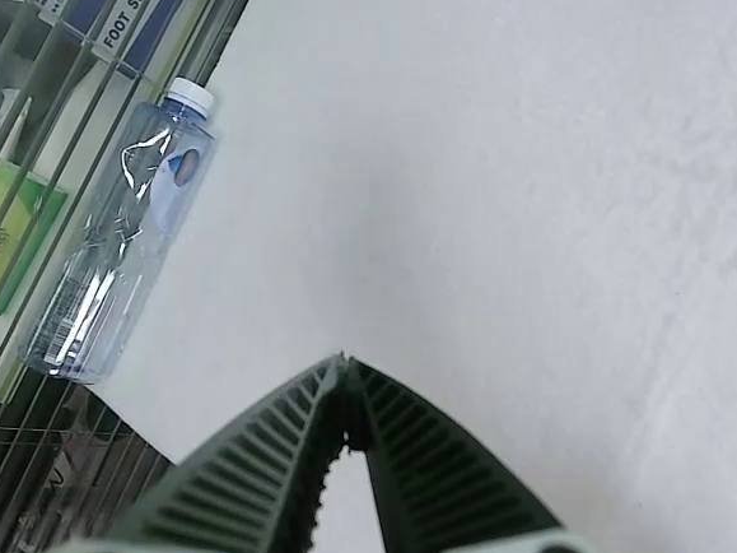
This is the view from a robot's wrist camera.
Looking through the camera, the surface at <588, 440> is about 26 cm away.
In this image, the depth of the surface at <425, 233> is roughly 34 cm.
Behind the surface at <418, 542>, at a greater camera distance, sits the surface at <89, 515>, by 110 cm.
